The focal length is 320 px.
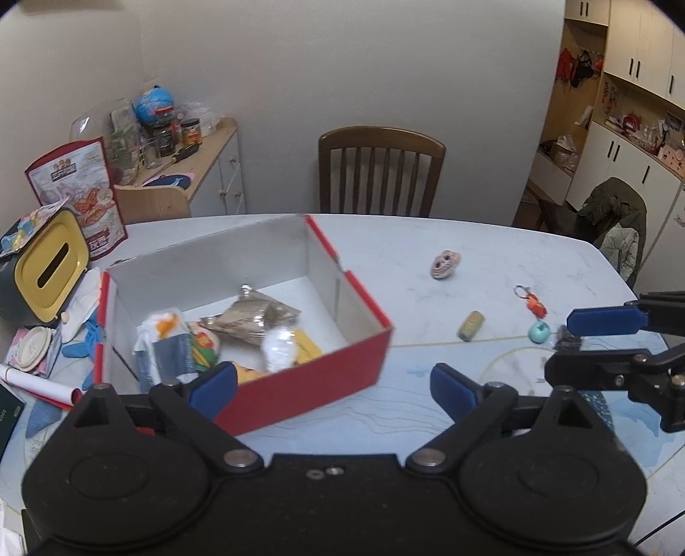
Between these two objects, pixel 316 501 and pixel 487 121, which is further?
pixel 487 121

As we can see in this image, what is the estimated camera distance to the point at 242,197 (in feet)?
3.943

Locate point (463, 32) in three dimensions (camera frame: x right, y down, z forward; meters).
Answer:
(0.474, -0.964, 0.815)

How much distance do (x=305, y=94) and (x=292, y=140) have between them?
0.193m

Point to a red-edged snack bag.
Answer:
(81,193)

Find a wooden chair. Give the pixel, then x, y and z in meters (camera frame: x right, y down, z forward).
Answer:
(381, 171), at (0.174, -0.462, 1.154)

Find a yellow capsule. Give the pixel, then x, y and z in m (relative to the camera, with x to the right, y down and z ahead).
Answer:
(470,326), at (0.187, 0.047, 0.416)

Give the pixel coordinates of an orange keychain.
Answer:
(534, 302)

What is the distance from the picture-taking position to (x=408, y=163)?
112.4cm

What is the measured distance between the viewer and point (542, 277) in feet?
1.735

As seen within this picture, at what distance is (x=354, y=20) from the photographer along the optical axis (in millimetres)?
797

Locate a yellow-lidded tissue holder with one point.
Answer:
(47, 274)

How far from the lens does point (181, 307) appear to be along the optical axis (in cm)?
42.0

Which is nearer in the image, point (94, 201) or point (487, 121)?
point (94, 201)

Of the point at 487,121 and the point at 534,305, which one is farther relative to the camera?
the point at 487,121

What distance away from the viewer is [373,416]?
337 millimetres

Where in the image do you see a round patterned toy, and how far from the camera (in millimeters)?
[445,264], 485 millimeters

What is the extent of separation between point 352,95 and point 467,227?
0.727 metres

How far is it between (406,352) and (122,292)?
0.385 m

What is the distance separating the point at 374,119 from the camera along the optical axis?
107.8 centimetres

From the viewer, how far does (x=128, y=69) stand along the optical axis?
701mm

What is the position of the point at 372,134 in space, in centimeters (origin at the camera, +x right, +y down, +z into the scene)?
(12.7, -55.6, 101.9)

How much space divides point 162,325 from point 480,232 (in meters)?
0.601
